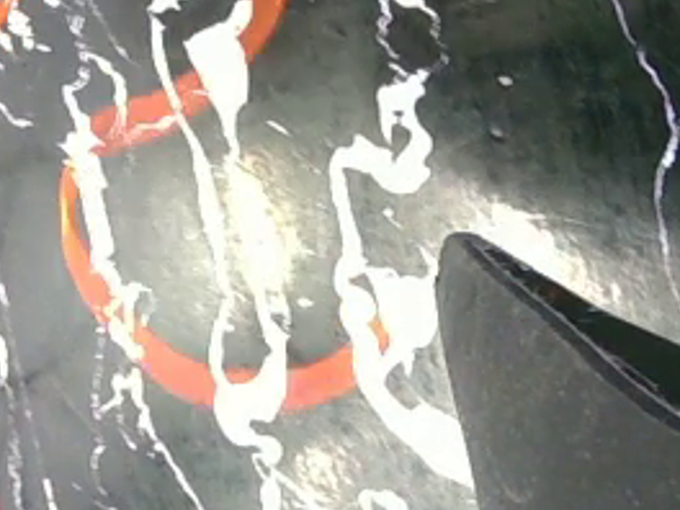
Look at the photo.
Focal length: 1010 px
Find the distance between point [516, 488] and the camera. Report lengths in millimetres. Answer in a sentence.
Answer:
The camera is separated from point [516, 488] by 120 mm.
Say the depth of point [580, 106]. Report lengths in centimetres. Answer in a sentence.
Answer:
The estimated depth of point [580, 106] from the camera is 17.3 cm.
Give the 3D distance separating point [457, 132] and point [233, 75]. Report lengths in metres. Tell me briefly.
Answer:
Straight-line distance, point [457, 132] to point [233, 75]: 0.051 m.
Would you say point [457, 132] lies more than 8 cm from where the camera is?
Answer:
yes
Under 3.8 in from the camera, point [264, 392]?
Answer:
no
